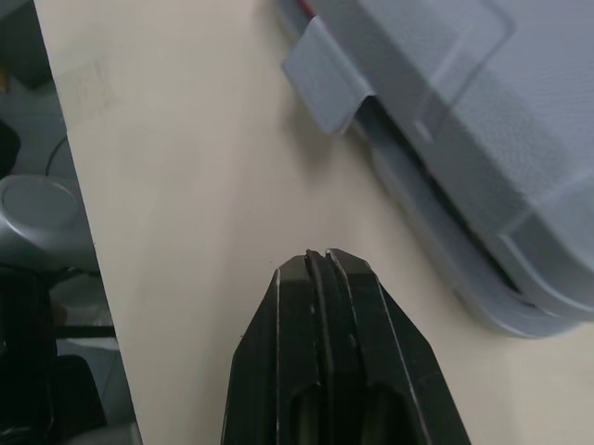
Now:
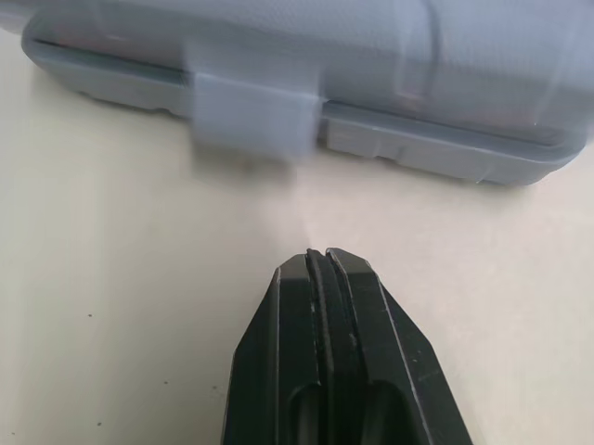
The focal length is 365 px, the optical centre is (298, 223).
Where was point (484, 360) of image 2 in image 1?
out of view
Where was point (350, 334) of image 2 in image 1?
on the gripper
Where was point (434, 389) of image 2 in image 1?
on the gripper
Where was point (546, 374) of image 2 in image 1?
out of view
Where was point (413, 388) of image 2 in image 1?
on the gripper
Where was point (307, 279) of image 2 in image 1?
on the gripper
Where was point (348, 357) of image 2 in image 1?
on the gripper
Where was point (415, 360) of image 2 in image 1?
on the gripper
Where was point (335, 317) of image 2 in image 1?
on the gripper
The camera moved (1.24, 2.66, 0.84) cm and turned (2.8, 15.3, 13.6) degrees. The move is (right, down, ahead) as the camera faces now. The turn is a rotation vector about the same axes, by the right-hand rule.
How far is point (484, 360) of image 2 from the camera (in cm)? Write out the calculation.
Match in image 1: out of view, so can't triangulate
Depth ≈ 9.6 cm
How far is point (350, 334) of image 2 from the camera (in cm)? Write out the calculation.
Match in image 1: it moves with the camera, so can't triangulate
Depth ≈ 6.2 cm
